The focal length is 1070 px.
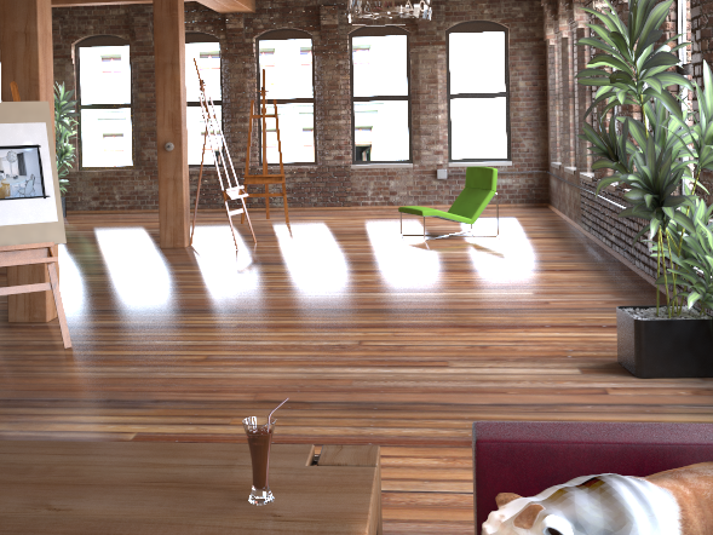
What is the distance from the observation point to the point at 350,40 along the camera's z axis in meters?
16.4

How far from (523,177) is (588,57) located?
3870 mm

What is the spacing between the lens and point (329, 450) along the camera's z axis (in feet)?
9.19

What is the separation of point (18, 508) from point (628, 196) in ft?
13.0

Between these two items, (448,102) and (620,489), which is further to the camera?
(448,102)

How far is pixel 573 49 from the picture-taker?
1411 centimetres

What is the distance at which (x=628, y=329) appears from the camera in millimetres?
5904

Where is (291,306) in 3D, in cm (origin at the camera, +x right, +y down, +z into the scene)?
(-49, 29, 810)

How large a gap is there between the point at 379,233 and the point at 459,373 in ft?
23.7

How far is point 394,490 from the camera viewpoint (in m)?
4.15

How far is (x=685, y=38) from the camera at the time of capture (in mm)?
8245

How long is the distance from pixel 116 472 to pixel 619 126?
27.3 feet

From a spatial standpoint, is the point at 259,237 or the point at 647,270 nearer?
the point at 647,270

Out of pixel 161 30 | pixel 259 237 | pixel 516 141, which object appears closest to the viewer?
pixel 161 30

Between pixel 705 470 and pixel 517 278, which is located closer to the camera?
pixel 705 470

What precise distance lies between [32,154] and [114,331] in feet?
4.39

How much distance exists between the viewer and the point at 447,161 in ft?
54.1

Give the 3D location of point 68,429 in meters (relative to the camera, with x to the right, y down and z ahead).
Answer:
(-1.33, 0.74, 4.98)

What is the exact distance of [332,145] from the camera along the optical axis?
650 inches

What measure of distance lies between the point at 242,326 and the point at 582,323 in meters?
2.27

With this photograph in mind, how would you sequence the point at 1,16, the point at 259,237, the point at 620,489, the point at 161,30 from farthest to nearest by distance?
the point at 259,237 > the point at 161,30 > the point at 1,16 > the point at 620,489

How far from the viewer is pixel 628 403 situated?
5.33 metres

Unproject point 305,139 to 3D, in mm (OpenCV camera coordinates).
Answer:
(-792, -1994, 16675)
